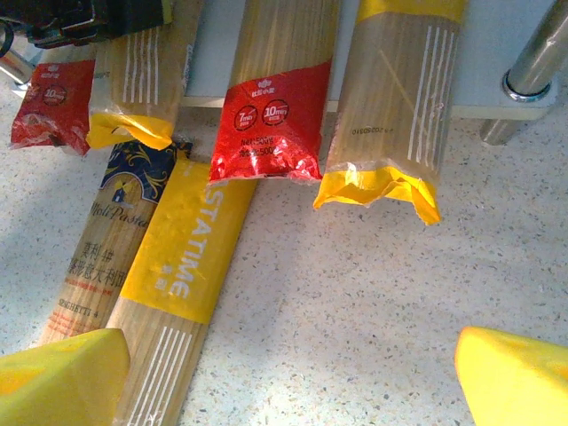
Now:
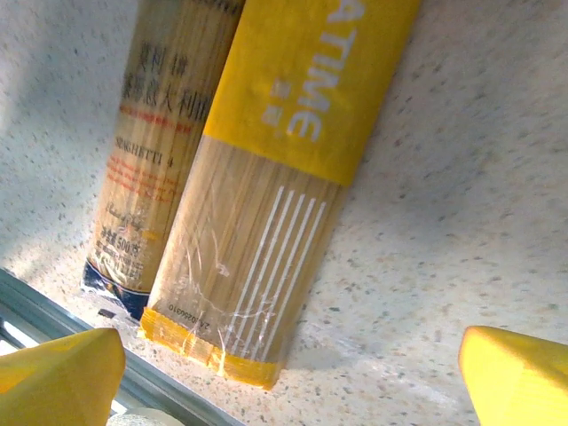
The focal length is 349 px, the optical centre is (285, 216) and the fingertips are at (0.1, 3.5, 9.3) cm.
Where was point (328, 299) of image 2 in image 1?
[198, 403]
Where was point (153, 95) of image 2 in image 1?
[89, 272]
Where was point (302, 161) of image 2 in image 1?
[178, 310]
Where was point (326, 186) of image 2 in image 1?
[192, 325]
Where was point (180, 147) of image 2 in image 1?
[104, 304]
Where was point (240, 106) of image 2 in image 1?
[142, 279]
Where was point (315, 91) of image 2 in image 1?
[185, 270]
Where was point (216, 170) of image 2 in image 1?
[125, 318]
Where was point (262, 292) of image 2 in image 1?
[150, 399]
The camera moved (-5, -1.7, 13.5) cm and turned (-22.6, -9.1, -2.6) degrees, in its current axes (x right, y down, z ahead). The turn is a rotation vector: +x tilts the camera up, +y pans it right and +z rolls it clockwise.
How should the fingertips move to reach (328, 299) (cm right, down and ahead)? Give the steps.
Match in image 1: (198, 403)
Lens distortion: small
Without the rotation = (198, 403) rotated by (22.6, 9.1, 2.6) degrees = (258, 245)
Shift in x = 258 − 328 = -70 px
Pixels from centre = 258 − 285 = -27 px
Depth = (focal length × move right − pixels from centre × move ahead) / shift = (349 × (-5) − (-27) × 13.5) / (-70) = (-1745 − (-364.5)) / (-70) = -1380.5 / (-70) = 19.7 cm
Right of the camera = (x − centre x) × depth / focal length = (328 − 285) × 19.7 / 349 = 2.4 cm
Down from the camera = (y − centre y) × depth / focal length = (299 − 216) × 19.7 / 349 = 4.7 cm
From the fingertips = (right, down, depth) − fingertips = (2.4, 4.7, 19.7) − (0.1, 3.5, 9.3) = (2.3, 1.2, 10.4) cm
Would closing now pinch that exact spot? no
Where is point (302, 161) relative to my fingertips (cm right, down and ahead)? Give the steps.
Match in image 1: (178, 310)
Lens distortion: small
Without the rotation = (178, 310) rotated by (22.6, 9.1, 2.6) degrees = (238, 165)
Shift in x = 238 − 302 = -64 px
Pixels from centre = 238 − 285 = -47 px
Depth = (focal length × move right − pixels from centre × move ahead) / shift = (349 × (-5) − (-47) × 13.5) / (-64) = (-1745 − (-634.5)) / (-64) = -1110.5 / (-64) = 17.4 cm
Right of the camera = (x − centre x) × depth / focal length = (302 − 285) × 17.4 / 349 = 0.8 cm
Down from the camera = (y − centre y) × depth / focal length = (161 − 216) × 17.4 / 349 = -2.7 cm
From the fingertips = (right, down, depth) − fingertips = (0.8, -2.7, 17.4) − (0.1, 3.5, 9.3) = (0.7, -6.2, 8.1) cm
Would closing now pinch that exact spot? no
